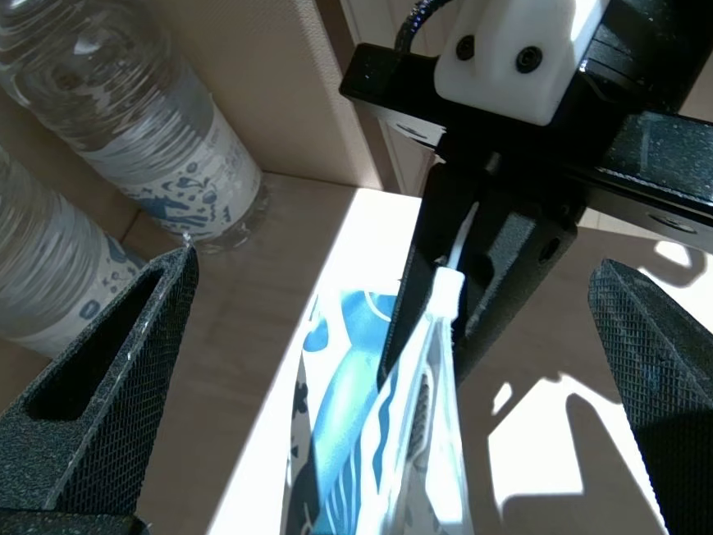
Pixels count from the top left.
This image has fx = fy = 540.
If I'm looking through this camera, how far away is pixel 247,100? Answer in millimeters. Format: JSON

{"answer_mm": 291}

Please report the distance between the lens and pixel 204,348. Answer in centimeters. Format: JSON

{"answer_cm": 30.6}

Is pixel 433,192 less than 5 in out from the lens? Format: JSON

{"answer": false}

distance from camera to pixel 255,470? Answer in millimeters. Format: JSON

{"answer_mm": 266}

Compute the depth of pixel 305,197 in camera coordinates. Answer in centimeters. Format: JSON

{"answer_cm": 33.8}

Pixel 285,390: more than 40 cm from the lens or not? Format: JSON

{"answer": false}

